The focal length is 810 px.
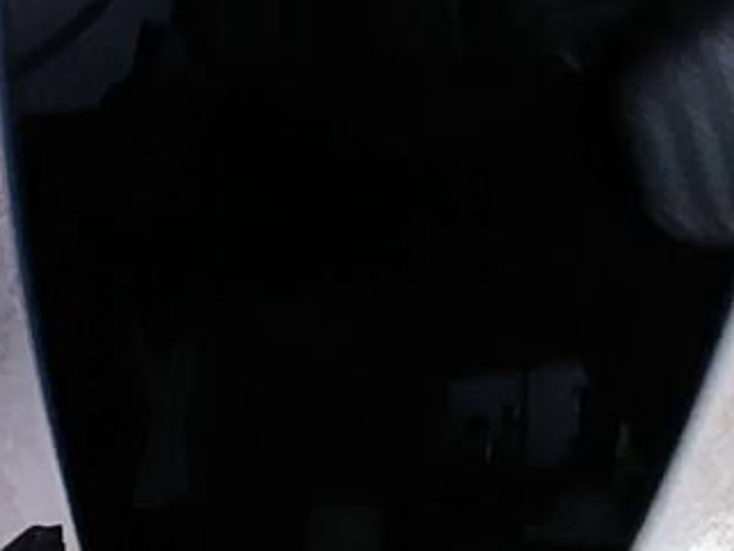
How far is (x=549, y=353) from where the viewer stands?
8.4 cm

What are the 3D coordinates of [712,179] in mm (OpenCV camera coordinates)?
(29, -8, 63)

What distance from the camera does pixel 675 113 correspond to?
0.061 meters

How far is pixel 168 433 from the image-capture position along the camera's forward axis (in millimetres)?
92

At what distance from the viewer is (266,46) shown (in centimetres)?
7.1

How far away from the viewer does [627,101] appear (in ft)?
0.207

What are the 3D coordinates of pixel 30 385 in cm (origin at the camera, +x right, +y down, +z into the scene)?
(-13.0, 4.5, 29.5)

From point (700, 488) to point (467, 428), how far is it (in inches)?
10.64

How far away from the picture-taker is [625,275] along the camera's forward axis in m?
0.077

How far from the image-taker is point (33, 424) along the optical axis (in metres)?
0.292

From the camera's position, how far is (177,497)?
0.096m

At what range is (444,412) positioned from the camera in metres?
0.089

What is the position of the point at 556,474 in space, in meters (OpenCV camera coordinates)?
(0.022, 0.024, 0.091)
